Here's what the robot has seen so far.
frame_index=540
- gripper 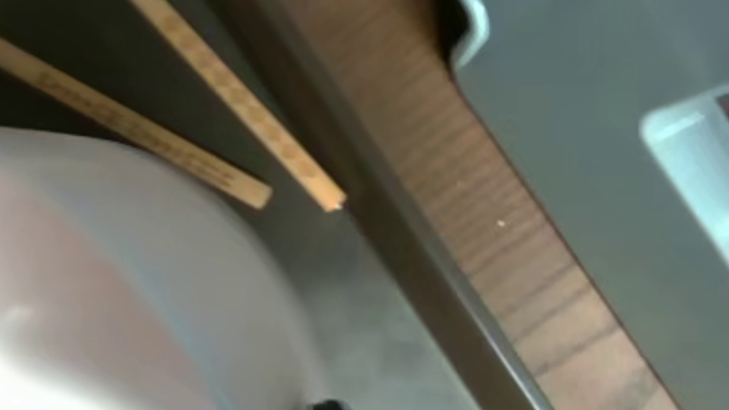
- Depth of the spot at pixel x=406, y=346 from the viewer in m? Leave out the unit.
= 0.183
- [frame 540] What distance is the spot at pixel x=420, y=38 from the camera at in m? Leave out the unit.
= 0.190
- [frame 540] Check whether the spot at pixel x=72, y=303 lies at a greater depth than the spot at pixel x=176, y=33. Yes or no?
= no
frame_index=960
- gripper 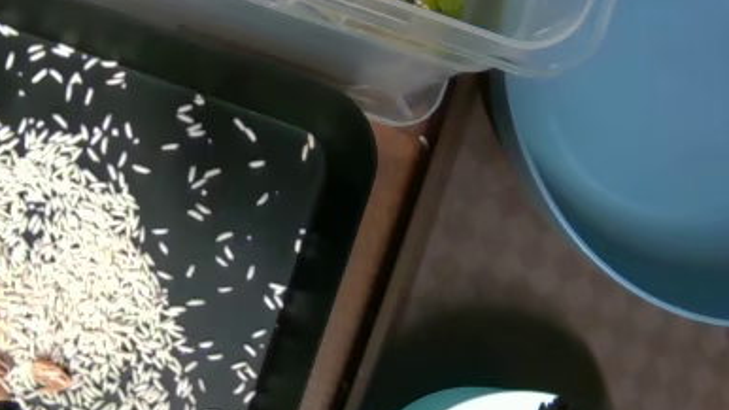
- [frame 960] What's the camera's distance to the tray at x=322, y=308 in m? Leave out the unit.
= 0.238
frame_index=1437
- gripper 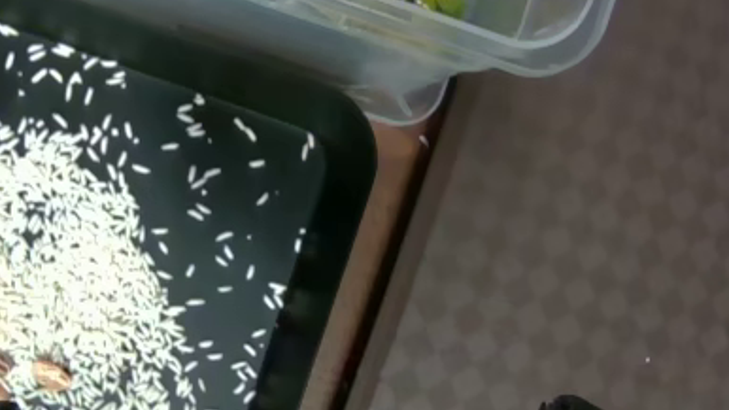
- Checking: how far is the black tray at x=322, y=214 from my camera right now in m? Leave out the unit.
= 0.249
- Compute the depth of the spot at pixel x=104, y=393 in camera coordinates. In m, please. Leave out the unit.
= 0.228
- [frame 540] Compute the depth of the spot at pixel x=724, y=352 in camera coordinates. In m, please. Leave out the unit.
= 0.163
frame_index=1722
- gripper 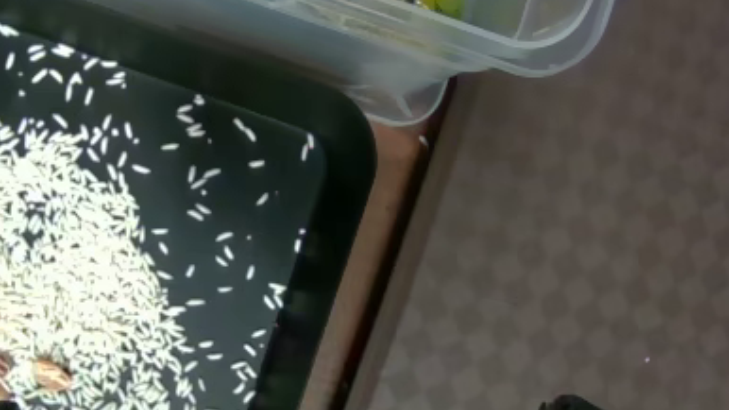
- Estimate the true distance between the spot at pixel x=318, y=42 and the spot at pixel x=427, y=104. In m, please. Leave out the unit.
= 0.065
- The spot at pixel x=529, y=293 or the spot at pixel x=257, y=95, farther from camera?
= spot at pixel x=529, y=293
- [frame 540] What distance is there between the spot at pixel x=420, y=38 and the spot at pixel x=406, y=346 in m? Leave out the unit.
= 0.092
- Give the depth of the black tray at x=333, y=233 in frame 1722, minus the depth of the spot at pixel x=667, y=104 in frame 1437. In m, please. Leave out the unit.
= -0.050
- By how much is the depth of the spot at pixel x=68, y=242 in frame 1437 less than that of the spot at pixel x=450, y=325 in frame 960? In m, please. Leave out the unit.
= 0.042
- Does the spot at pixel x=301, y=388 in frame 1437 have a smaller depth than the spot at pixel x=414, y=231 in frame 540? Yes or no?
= no
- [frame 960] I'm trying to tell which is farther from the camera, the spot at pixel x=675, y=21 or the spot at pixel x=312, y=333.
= spot at pixel x=675, y=21
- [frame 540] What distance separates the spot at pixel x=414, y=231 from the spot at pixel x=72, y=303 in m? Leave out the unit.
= 0.099
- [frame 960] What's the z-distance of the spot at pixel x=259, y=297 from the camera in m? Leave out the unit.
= 0.245
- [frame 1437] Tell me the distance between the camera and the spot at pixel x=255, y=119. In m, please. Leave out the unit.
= 0.245
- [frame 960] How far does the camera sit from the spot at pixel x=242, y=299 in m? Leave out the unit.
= 0.243
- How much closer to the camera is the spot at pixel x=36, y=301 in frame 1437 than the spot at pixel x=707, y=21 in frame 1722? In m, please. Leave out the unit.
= 0.079
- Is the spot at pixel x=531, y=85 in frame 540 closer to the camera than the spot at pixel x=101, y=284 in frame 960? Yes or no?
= yes
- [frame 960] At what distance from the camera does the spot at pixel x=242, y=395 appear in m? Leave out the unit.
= 0.243
